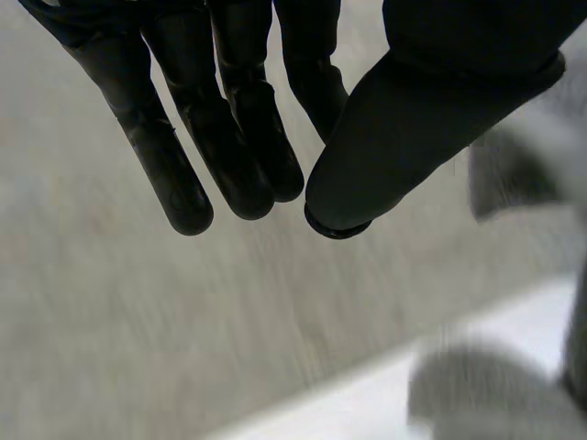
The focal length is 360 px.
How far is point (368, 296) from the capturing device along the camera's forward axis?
2.314ft

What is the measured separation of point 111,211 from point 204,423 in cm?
38.7

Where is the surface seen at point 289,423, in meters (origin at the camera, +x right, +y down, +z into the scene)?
(-0.008, 0.326, 0.580)

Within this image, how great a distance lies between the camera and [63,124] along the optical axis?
1.872 feet

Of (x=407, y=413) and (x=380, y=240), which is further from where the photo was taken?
(x=380, y=240)

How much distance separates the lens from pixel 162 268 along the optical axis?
0.602 metres

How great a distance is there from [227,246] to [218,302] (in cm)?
9.8

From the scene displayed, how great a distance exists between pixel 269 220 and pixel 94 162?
0.996 feet

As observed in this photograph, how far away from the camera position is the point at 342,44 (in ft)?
2.338

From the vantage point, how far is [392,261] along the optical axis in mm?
725

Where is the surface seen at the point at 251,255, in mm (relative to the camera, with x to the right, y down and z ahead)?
(-76, 58, 645)

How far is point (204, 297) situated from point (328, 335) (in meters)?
0.243

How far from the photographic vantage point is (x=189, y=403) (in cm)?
60.1

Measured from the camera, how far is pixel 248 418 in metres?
0.623

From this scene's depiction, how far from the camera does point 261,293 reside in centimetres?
64.7

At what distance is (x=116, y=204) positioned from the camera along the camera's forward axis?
58.7 cm

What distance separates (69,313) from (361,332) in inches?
19.97

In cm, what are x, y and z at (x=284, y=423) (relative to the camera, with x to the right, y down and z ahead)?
(-1.6, 32.8, 58.3)

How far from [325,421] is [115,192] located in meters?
0.501
